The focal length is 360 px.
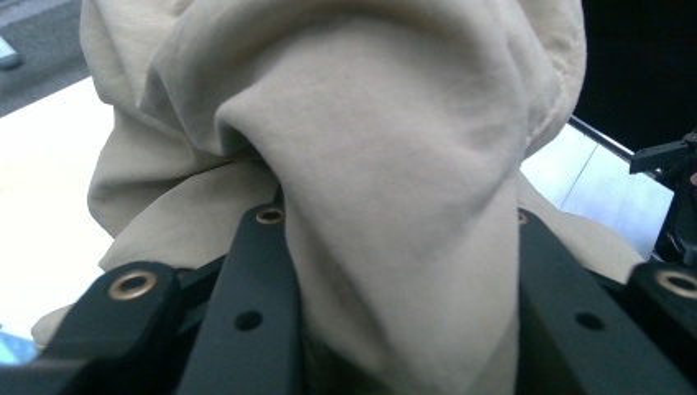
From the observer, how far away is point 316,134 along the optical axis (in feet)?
0.202

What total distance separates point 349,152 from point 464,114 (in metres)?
0.021

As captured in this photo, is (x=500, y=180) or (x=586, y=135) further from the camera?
(x=586, y=135)

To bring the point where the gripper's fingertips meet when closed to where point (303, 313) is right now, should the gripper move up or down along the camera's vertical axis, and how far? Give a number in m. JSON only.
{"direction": "down", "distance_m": 0.026}

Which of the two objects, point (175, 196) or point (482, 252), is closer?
point (482, 252)

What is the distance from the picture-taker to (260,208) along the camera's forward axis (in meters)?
0.091

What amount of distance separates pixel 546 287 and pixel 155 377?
0.069 metres

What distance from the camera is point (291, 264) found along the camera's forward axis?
0.232ft

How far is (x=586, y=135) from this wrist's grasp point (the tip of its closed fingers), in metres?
0.488

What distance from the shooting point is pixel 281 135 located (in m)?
0.062

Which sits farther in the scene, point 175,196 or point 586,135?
point 586,135

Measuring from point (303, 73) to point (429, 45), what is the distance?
0.075 ft

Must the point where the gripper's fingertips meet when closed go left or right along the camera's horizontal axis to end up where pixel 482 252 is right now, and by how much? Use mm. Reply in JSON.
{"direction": "right", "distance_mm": 18}

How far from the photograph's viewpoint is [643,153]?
1.062 ft

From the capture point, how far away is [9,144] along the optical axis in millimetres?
390

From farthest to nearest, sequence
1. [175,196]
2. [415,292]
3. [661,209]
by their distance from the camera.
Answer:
[661,209] > [175,196] > [415,292]

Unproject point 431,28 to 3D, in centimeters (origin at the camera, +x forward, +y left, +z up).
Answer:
(6.1, -1.4, 2.9)

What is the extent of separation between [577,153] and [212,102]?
1.630 ft

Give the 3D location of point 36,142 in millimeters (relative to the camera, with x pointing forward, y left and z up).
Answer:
(396, 349, 62)

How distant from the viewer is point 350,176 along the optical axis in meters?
0.060

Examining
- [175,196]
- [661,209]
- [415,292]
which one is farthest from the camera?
[661,209]

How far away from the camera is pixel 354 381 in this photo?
0.206ft

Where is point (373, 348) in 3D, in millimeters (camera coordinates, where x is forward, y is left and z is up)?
(60, -4, -25)

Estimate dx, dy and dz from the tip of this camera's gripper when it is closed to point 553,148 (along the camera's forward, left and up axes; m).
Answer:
(0.344, -0.256, 0.058)

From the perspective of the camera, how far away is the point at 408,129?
2.38 inches

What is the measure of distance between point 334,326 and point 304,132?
34 millimetres
